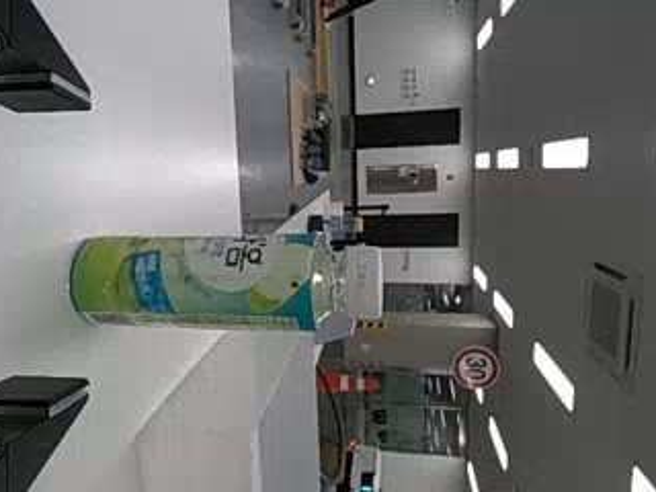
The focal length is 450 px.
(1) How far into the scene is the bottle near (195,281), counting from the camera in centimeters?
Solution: 23.7 cm
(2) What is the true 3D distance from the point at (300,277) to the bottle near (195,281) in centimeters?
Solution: 5.9 cm
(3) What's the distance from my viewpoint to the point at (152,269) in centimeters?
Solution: 24.2 cm
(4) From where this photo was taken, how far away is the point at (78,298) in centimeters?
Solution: 25.3 cm
